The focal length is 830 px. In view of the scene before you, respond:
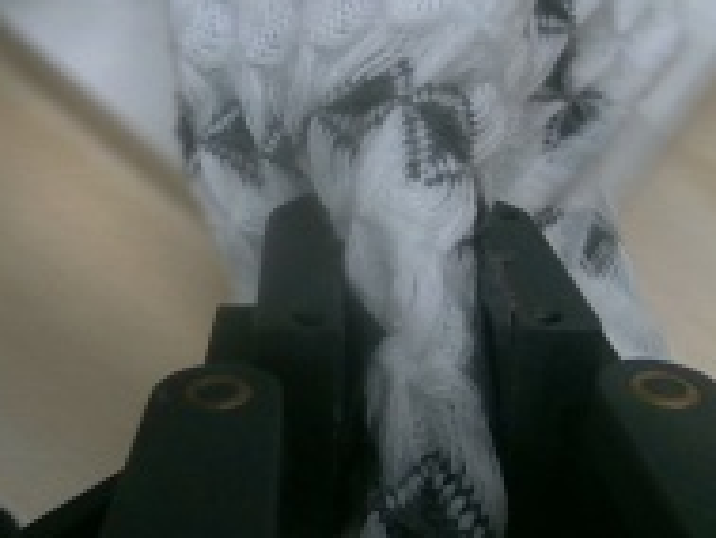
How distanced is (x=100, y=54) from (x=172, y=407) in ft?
0.311

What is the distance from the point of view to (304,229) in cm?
8.4

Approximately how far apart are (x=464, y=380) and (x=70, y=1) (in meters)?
0.107

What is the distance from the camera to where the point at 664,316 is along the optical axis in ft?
0.486

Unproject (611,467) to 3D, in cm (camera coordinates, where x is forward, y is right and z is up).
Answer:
(6.7, 2.0, -1.5)

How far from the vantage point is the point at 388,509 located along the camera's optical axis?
0.073 metres

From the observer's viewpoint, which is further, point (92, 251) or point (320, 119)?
point (92, 251)

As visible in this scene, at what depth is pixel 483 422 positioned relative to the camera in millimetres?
75

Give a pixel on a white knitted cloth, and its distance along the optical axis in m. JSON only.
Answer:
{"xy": [407, 35], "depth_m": 0.081}

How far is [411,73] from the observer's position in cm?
8.1

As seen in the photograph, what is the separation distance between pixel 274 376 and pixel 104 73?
0.089 meters

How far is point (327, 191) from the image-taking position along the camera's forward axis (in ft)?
0.279

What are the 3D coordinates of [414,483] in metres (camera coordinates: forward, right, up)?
(0.073, 0.005, -0.018)

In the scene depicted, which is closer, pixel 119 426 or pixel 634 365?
pixel 634 365

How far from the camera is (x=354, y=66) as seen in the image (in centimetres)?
8.2

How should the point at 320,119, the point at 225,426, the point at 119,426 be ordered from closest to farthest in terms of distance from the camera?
1. the point at 225,426
2. the point at 320,119
3. the point at 119,426

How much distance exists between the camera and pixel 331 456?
7.4 cm
